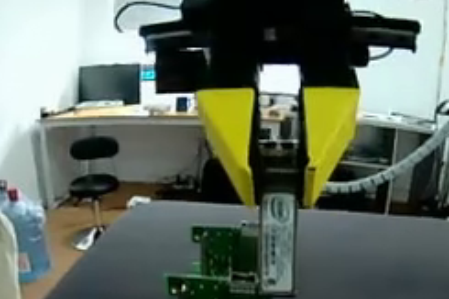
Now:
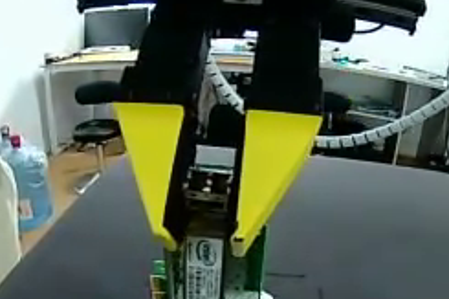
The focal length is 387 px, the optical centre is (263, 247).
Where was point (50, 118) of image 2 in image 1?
[46, 173]
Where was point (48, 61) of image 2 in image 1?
[43, 115]
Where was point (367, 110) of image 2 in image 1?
[359, 160]
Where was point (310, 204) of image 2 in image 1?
[308, 256]
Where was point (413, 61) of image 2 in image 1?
[400, 107]
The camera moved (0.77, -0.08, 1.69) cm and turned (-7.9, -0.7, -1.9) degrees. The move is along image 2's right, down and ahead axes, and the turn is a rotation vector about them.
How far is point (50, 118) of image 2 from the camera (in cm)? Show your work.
Same point in image 1: (46, 173)
Lens distortion: too large to triangulate
Depth by eye ≈ 250.1 cm
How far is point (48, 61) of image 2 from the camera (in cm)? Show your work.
Same point in image 1: (43, 115)
Lens distortion: too large to triangulate
Depth by eye ≈ 226.6 cm
